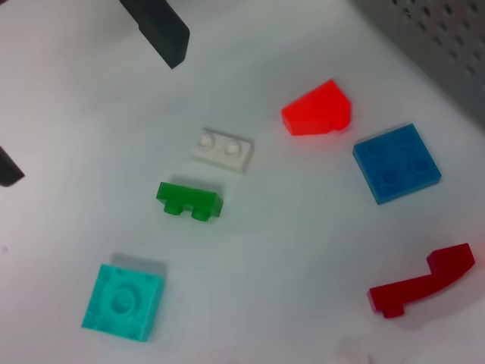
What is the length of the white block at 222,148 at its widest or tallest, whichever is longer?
3.1 cm
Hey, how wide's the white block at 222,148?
1.9 cm
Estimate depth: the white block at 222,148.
24.5 cm
